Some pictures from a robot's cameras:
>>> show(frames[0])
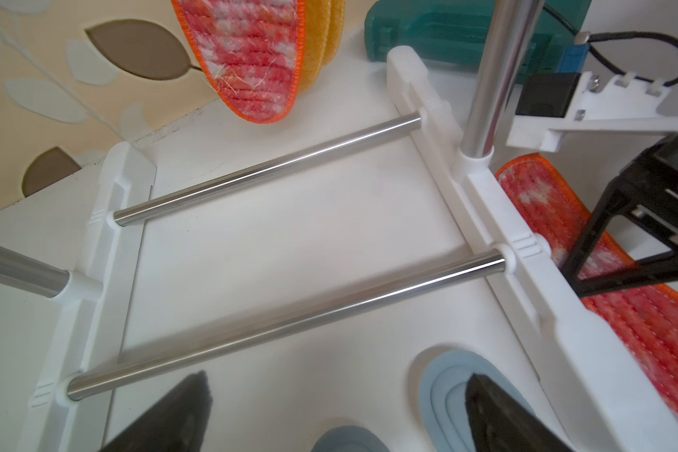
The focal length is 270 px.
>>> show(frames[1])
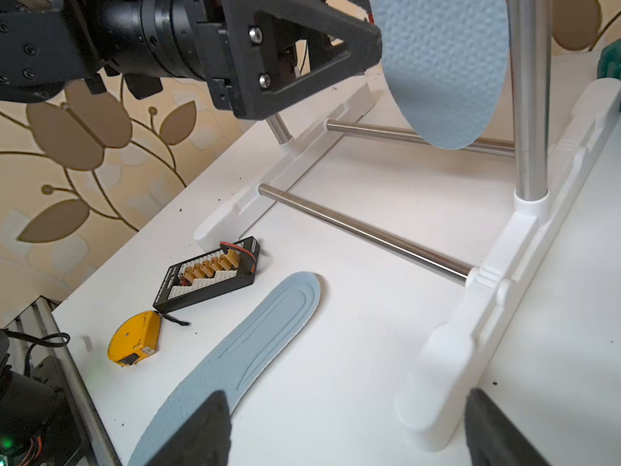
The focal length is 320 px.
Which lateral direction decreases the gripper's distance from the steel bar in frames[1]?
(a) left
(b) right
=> b
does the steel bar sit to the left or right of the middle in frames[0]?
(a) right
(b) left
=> b
